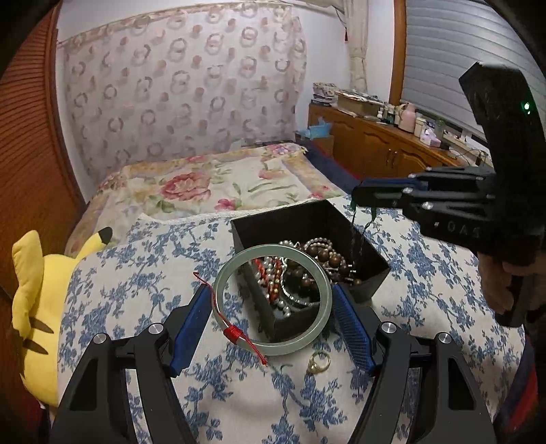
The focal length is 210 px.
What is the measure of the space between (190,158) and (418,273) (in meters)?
1.300

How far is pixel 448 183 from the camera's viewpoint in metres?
0.122

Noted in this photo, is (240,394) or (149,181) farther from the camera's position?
(149,181)

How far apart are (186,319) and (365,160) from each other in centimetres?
174.3

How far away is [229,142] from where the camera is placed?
6.247 feet

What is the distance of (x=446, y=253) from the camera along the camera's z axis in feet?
0.900

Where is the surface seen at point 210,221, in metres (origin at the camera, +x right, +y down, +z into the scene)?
(-0.221, -0.040, 0.717)

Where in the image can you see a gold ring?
(319,362)

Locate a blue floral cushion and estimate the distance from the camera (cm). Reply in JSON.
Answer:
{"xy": [136, 290], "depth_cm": 21.4}

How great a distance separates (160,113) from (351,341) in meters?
2.019

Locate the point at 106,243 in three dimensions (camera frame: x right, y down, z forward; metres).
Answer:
(-0.472, 0.030, 0.461)

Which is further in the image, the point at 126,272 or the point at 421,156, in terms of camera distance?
the point at 421,156

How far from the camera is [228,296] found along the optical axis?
221mm

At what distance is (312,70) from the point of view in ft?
5.525

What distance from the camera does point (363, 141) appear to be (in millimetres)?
1463

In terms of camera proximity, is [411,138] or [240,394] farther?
[411,138]

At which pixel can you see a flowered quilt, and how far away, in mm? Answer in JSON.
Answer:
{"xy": [212, 184], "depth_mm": 973}

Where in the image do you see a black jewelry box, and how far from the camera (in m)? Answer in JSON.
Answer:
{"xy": [273, 222], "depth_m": 0.251}

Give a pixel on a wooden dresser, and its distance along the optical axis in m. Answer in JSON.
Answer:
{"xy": [375, 143], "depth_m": 1.367}

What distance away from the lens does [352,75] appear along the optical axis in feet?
5.077

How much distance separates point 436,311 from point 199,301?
10.95 inches

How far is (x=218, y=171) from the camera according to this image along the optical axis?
1.075 m

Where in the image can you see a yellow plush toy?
(30, 307)
